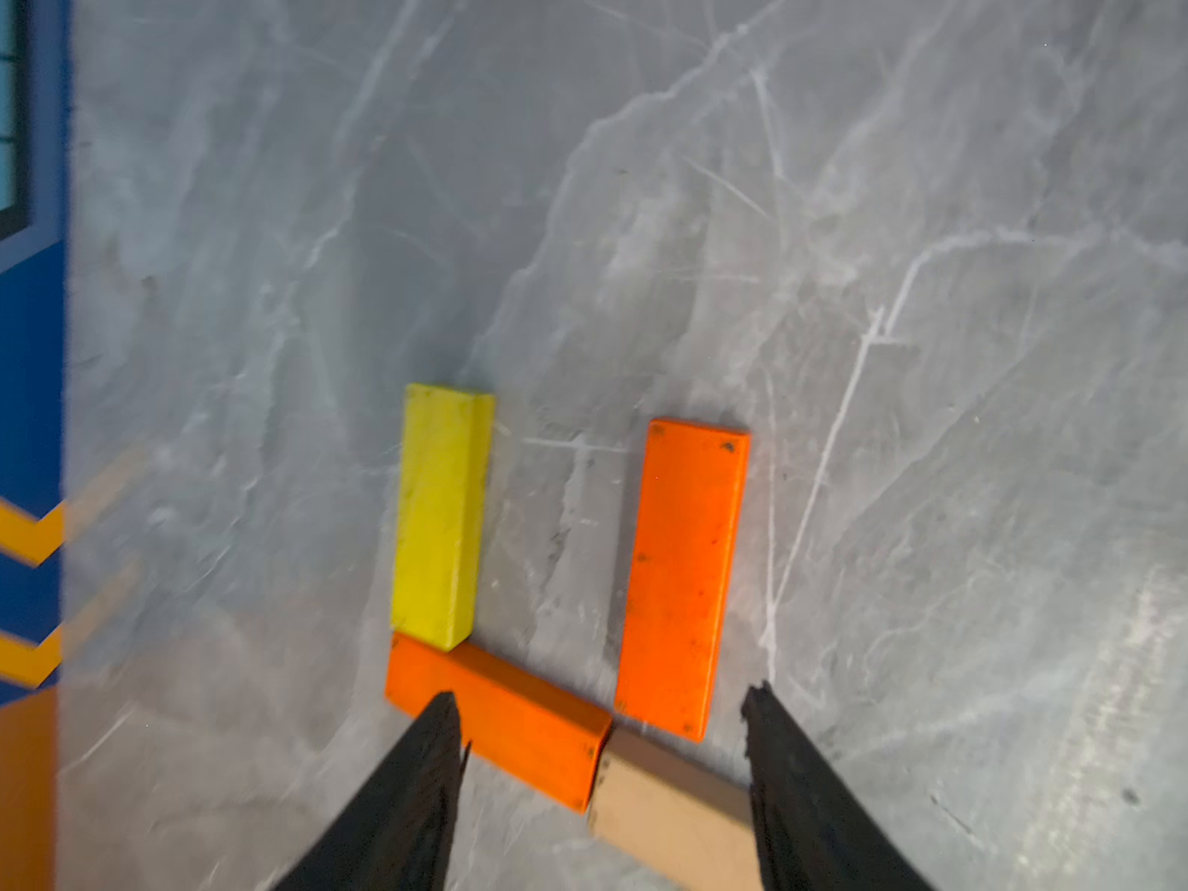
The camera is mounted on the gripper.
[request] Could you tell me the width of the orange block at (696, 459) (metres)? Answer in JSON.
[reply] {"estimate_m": 0.029}
